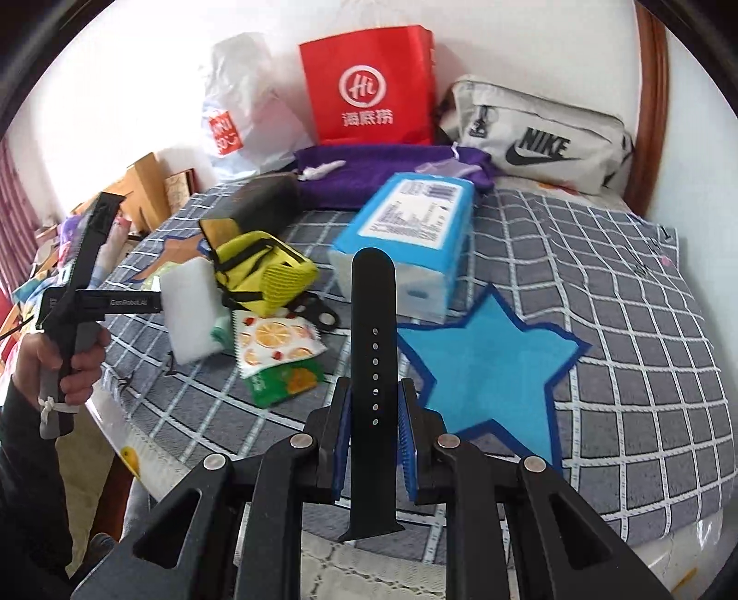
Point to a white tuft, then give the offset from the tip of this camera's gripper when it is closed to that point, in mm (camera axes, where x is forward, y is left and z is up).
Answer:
[321,172], offset (304, 92, 277)

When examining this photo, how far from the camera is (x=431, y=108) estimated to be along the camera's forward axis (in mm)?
408

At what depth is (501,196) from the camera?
0.35 metres

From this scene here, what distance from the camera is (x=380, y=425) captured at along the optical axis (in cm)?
10.1

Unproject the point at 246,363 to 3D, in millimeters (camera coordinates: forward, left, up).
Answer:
(171, 84, -33)

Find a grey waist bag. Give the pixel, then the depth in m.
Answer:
(540, 134), 0.341 m

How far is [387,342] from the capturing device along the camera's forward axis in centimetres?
11.0

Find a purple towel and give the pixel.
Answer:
(392, 171)

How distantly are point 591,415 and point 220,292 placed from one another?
0.29 m

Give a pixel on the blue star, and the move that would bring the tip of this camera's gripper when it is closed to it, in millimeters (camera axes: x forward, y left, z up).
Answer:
(485,365), offset (55, -75, 1)

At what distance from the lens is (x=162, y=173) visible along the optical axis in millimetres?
740

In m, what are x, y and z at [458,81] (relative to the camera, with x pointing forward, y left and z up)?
(0.356, -0.145, 0.408)

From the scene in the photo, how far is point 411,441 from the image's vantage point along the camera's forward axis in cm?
7.7

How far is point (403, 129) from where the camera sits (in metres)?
0.43

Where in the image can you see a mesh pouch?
[443,166]

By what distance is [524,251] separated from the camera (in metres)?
0.26

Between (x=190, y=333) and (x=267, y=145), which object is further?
(x=267, y=145)

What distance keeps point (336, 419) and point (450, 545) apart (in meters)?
0.05

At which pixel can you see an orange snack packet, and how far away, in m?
(277,342), 0.186 m

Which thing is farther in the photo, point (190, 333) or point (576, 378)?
point (190, 333)

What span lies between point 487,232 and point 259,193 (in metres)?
0.27

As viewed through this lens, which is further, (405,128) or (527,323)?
(405,128)

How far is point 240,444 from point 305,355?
7.9cm
